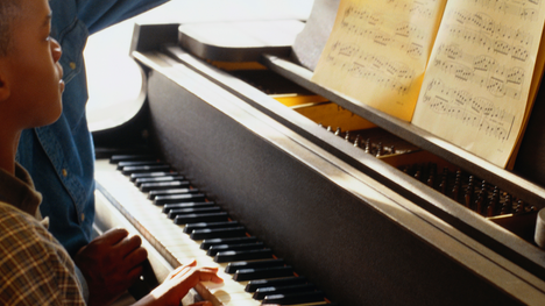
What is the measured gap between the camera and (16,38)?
1036mm

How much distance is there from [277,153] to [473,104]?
449mm

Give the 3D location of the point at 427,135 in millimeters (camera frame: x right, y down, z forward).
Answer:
(332, -37, 1482)

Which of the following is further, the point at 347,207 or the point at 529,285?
the point at 347,207

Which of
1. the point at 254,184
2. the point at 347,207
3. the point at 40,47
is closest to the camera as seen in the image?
the point at 40,47

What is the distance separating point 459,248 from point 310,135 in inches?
20.4

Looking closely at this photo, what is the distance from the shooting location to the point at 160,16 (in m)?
3.10

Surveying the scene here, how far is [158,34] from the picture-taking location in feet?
7.32

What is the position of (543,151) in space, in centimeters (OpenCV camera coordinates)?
(52, 0, 133)

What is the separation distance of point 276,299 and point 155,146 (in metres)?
0.90

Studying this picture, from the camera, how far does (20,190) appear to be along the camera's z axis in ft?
3.54

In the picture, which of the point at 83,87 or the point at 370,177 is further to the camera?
the point at 83,87

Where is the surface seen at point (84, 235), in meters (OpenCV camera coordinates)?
(-0.50, 0.22, 1.86)

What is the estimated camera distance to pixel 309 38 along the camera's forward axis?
1.96 m

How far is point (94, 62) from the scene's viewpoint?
3.00 m

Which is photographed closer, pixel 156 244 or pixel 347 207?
pixel 347 207

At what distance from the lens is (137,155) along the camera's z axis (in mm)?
2220

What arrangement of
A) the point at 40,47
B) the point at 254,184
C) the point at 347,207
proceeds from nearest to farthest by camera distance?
the point at 40,47, the point at 347,207, the point at 254,184

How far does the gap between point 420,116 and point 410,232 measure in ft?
1.20

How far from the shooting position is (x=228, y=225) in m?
1.79

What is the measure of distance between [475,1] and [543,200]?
1.46 feet

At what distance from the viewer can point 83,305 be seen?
107cm

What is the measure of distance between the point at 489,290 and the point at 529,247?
11 cm
